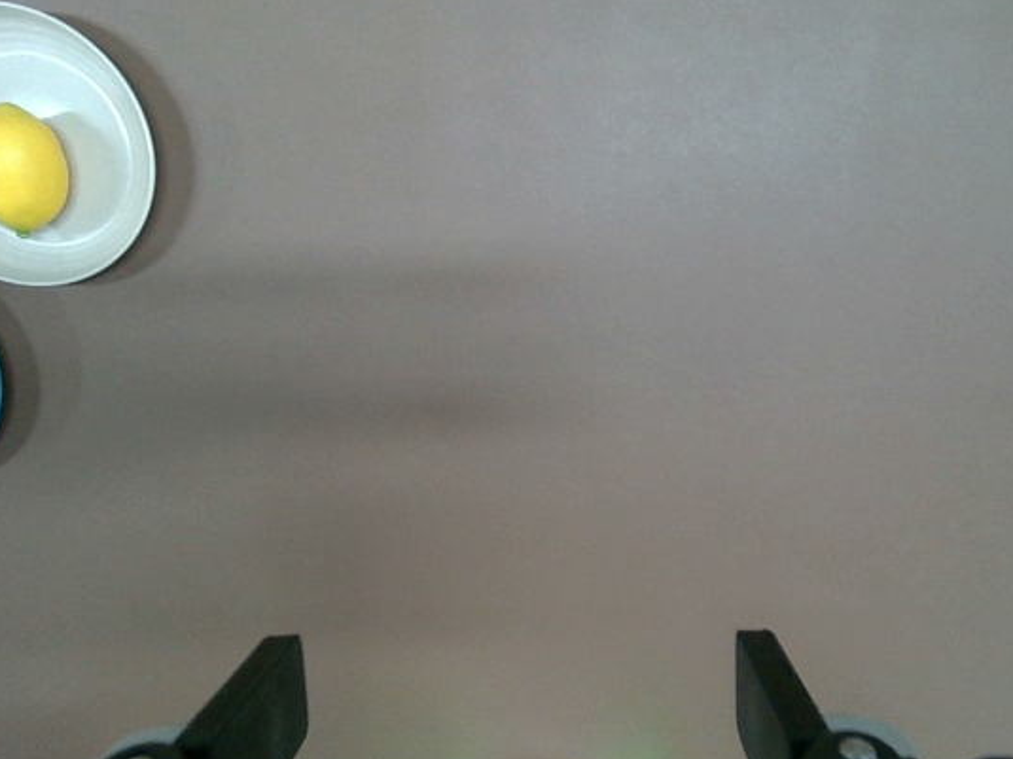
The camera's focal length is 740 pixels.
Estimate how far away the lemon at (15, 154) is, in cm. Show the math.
Actual size ~ 8.6 cm
Opposite edges: (15, 106), (15, 231)
Size in pixels = 231 - 106 = 125 px
Distance = focal length * actual size / size in pixels = 740 * 8.6 / 125 = 50.9 cm
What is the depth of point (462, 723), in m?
0.665
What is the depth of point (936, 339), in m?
0.582
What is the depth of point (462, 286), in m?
0.572
